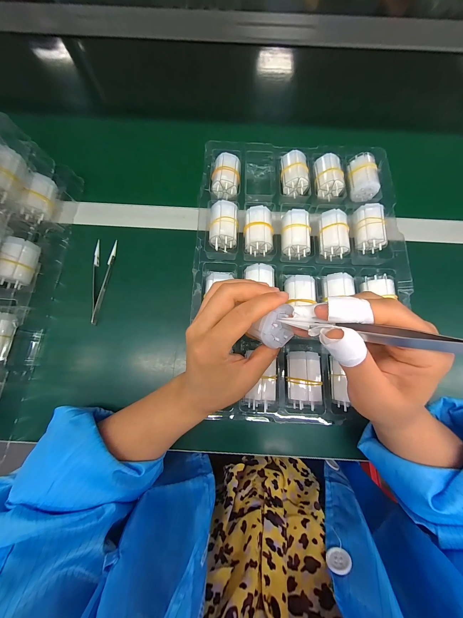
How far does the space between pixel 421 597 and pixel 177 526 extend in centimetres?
20.3

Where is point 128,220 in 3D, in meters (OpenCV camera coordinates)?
(-0.200, -0.172, 0.433)

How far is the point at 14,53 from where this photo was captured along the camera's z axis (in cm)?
82.8

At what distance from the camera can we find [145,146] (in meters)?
1.25

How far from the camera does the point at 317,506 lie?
230mm

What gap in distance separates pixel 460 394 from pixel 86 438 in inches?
17.07

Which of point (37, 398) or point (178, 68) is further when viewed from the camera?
point (178, 68)

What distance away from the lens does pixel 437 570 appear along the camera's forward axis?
18.4 cm

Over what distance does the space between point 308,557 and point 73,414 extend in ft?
0.83

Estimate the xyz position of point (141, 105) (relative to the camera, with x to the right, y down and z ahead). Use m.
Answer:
(-0.440, -0.998, 1.101)

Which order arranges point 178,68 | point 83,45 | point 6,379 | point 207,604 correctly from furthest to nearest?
point 178,68
point 83,45
point 6,379
point 207,604

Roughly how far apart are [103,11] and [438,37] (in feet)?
4.33

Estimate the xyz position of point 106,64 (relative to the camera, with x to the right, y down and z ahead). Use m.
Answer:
(-0.499, -0.975, 0.893)

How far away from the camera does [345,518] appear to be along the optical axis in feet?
0.72

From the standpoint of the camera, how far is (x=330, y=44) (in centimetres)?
102.5

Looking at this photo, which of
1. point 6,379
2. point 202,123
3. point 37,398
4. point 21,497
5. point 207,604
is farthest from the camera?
point 202,123

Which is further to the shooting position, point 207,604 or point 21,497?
point 21,497

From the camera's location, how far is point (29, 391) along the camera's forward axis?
0.29m

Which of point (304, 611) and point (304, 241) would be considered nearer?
point (304, 611)

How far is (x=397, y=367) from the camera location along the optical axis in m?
0.15

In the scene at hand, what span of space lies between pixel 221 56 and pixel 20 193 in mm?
1277

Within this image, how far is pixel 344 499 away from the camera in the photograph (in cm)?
24.5

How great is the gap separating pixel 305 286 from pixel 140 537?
295 mm
